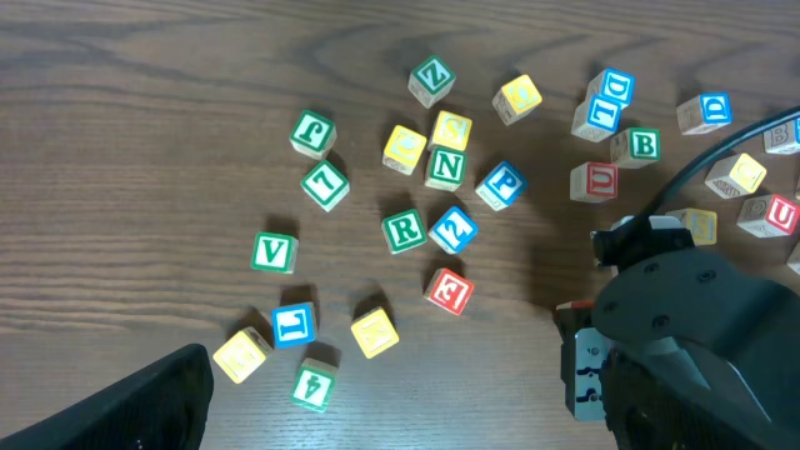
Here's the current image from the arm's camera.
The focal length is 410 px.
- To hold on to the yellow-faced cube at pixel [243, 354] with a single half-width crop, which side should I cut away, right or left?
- right
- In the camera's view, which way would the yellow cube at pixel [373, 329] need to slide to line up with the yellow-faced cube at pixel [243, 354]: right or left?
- left
